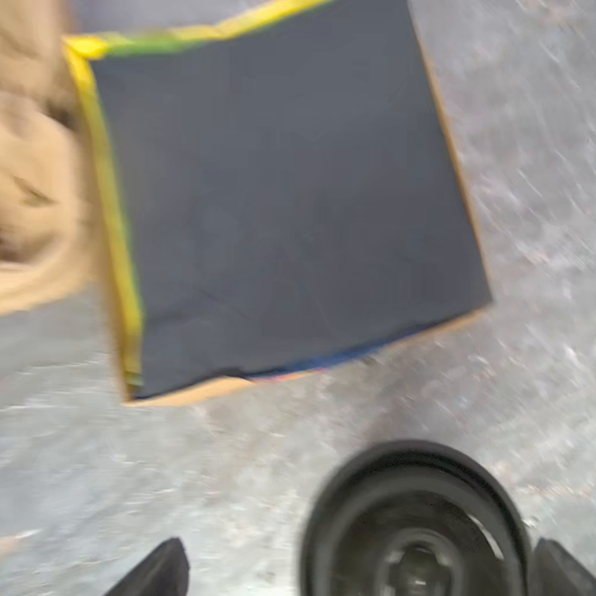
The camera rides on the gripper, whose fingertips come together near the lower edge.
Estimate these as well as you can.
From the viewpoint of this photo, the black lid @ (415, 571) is fourteen centimetres away.
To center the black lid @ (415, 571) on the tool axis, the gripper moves two centimetres to the right and four centimetres down.
